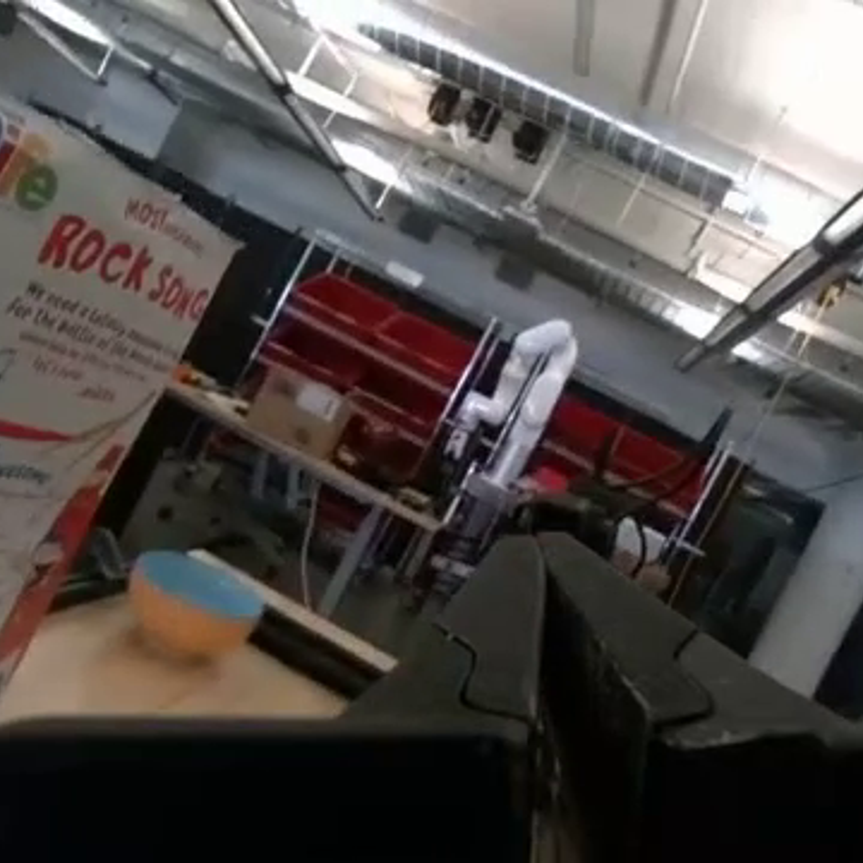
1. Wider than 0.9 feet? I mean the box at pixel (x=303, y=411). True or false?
true
